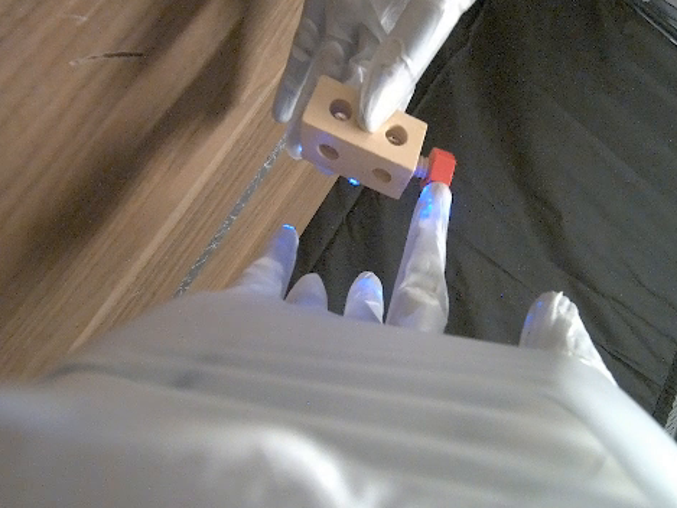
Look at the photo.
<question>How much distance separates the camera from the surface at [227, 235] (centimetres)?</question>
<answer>39.4 centimetres</answer>
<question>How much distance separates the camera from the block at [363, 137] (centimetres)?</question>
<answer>16.1 centimetres</answer>
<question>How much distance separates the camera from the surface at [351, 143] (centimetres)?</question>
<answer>16.2 centimetres</answer>
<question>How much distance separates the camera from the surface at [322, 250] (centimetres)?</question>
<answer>63.2 centimetres</answer>
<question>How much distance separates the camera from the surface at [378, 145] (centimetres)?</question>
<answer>15.8 centimetres</answer>
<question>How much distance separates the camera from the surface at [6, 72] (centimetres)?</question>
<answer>16.1 centimetres</answer>
